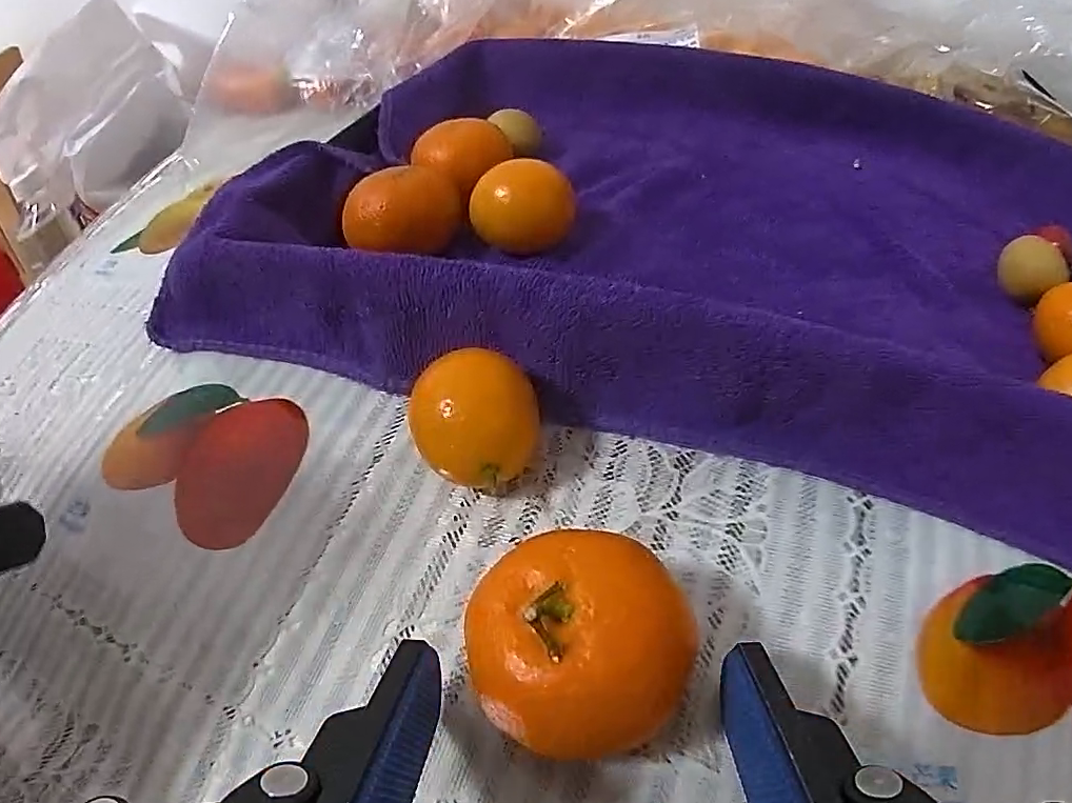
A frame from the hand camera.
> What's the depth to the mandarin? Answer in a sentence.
The image puts the mandarin at a depth of 3.9 inches.
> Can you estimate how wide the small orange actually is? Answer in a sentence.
Side to side, the width of the small orange is about 1.2 inches.
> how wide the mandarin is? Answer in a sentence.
The breadth of the mandarin is about 1.6 inches.
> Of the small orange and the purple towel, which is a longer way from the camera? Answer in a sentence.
Seen from the camera, of the small orange and the purple towel the further one is the purple towel.
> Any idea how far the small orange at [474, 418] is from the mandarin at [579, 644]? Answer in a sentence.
distance from the small orange to the mandarin is roughly 2.4 inches
